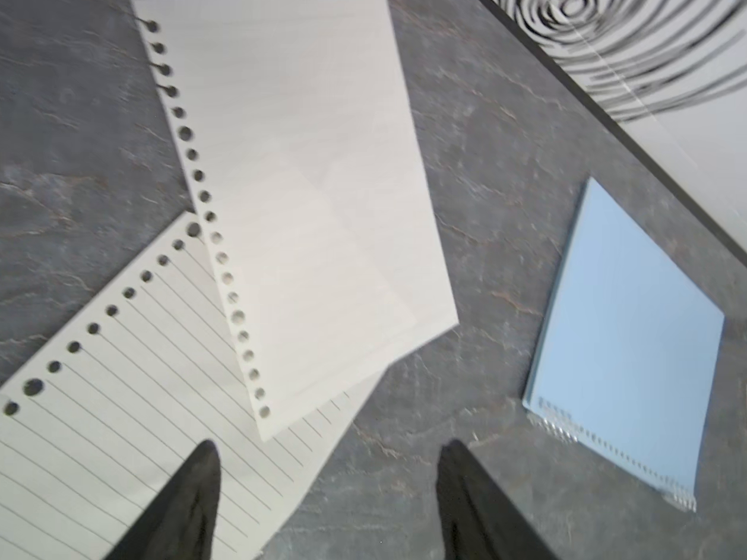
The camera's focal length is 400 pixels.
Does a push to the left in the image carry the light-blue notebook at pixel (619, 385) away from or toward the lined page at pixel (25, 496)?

Toward

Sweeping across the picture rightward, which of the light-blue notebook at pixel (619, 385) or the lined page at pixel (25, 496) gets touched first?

The lined page

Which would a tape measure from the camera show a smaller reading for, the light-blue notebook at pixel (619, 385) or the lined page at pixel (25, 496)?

The lined page

